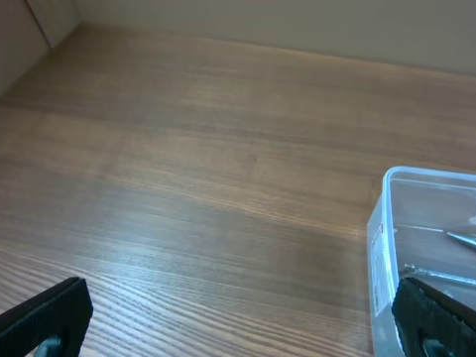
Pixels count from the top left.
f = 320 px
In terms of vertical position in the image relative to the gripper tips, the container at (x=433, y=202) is further up.
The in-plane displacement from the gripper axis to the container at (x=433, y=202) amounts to 8.4in to the right and 4.4in down.
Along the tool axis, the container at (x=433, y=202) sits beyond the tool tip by 9.6in.
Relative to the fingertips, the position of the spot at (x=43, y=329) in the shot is lower.
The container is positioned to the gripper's right.
